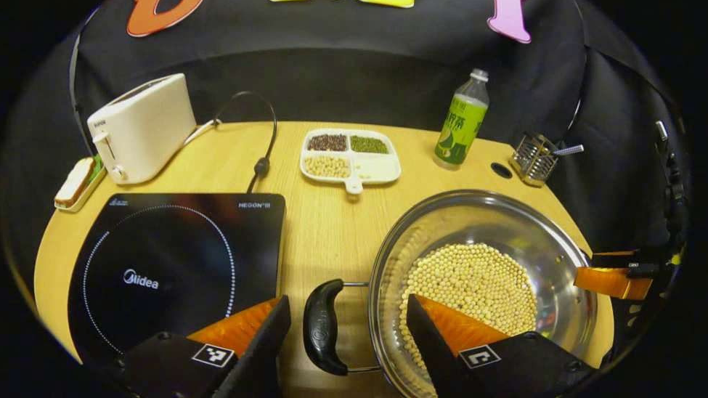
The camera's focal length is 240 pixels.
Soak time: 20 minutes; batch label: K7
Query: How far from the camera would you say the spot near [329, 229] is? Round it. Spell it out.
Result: Twenty-seven centimetres
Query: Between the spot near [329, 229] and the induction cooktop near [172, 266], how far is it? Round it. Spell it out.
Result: Eighteen centimetres
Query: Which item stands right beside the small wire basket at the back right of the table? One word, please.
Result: Bottle
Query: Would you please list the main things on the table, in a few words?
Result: Toaster, cooktop, divided tray, bottle, pan, wire basket
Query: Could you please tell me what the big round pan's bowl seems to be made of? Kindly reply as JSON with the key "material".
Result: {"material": "metal"}
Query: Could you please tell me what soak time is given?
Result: 20 minutes
